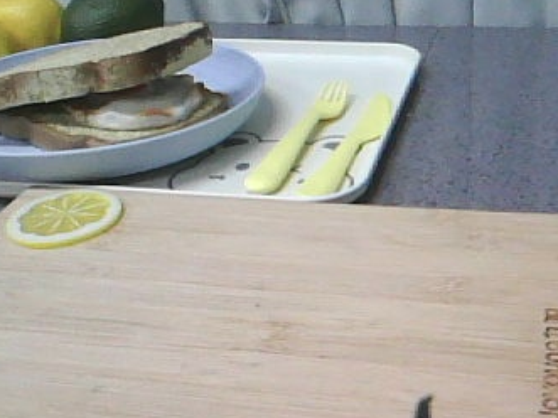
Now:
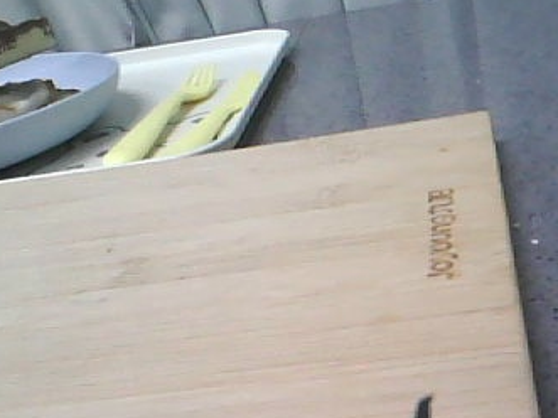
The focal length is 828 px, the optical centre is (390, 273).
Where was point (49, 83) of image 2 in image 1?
[201, 86]
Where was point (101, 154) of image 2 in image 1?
[241, 167]
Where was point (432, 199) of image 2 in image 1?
[548, 319]
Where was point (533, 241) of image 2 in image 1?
out of view
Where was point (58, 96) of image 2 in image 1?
[207, 100]
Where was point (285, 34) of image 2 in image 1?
[417, 54]
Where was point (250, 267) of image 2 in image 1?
[382, 359]
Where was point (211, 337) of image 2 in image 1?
out of view
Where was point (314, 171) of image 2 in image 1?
[441, 253]
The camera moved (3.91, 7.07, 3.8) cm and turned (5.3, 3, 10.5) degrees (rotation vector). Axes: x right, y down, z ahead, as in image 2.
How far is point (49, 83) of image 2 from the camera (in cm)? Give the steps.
In image 1: (201, 86)
Lens distortion: small
Corrected for the turn = (201, 86) rotated by (-5.3, -3, -10.5) degrees = (134, 204)
Shift in y = 204 - 83 = 121 px
Pixels from centre = 204 - 273 = -69 px
Depth = (focal length × move down - pixels from centre × move ahead) / shift = (828 × 7.07 - (-69) × 3.8) / 121 = (5853.96 - (-262.2)) / 121 = 6116.16 / 121 = 50.5 cm
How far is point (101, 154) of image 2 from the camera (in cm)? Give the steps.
In image 1: (241, 167)
Lens distortion: small
Corrected for the turn = (241, 167) rotated by (-5.3, -3, -10.5) degrees = (187, 276)
Shift in y = 276 - 154 = 122 px
Pixels from centre = 276 - 273 = 3 px
Depth = (focal length × move down - pixels from centre × move ahead) / shift = (828 × 7.07 - 3 × 3.8) / 122 = (5853.96 - 11.4) / 122 = 5842.56 / 122 = 47.9 cm
